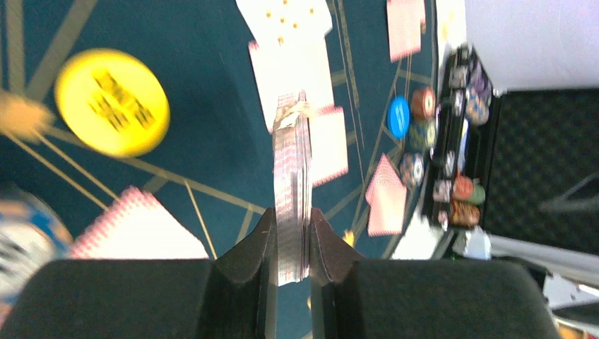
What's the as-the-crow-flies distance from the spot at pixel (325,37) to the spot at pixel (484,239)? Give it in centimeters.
They're about 54 cm apart.
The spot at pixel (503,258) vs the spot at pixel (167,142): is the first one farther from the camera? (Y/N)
Y
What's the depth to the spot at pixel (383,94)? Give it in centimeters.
Somewhere near 36 cm.
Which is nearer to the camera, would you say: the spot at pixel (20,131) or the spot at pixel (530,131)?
I'd say the spot at pixel (20,131).
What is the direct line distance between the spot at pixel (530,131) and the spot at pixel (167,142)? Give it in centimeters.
approx 68 cm
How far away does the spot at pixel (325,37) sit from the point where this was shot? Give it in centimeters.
I'd estimate 28 cm.
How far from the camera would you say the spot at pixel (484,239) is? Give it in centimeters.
Close to 61 cm.
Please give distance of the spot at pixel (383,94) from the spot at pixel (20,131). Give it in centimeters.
About 33 cm apart.
